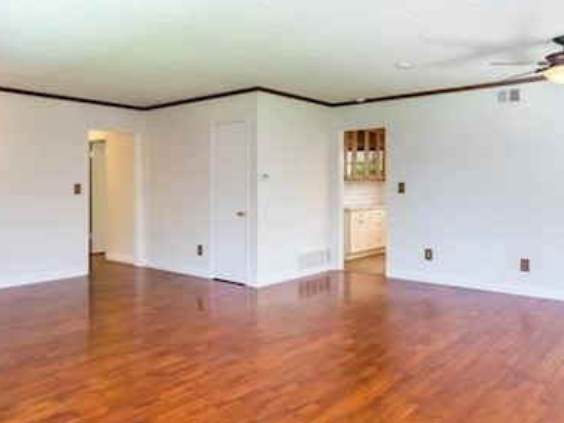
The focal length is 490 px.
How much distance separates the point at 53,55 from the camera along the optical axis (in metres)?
4.30

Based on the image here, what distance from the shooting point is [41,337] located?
4.10m

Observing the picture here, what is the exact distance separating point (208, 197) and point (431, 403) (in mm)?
4230

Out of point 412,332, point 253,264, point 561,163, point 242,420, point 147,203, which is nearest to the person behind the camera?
point 242,420

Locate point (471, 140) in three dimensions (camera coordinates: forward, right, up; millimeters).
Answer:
(5551, 2236, 842)

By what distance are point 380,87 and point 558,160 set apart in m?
2.10

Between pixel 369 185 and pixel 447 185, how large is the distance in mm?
2893

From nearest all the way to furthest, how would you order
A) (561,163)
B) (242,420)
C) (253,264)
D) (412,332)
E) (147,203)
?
(242,420) → (412,332) → (561,163) → (253,264) → (147,203)

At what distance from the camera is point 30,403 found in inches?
114

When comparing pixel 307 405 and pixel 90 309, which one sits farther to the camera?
pixel 90 309

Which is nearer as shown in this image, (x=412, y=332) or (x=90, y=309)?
(x=412, y=332)

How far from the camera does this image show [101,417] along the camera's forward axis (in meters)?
2.70

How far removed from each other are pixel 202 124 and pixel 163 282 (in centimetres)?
209

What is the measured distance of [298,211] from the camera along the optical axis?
6.37 metres

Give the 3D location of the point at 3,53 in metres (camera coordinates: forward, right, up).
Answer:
(4.28, -2.41, 1.39)

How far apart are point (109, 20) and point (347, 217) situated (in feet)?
15.8

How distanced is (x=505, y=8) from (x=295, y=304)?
10.8 ft

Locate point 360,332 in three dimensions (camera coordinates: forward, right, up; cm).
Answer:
(407, 66, -100)

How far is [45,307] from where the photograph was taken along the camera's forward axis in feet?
16.5

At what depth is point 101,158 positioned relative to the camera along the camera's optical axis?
28.0ft

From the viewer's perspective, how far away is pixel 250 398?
289 cm

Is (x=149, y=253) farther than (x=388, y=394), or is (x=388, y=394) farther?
(x=149, y=253)

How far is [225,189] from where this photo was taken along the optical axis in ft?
20.2
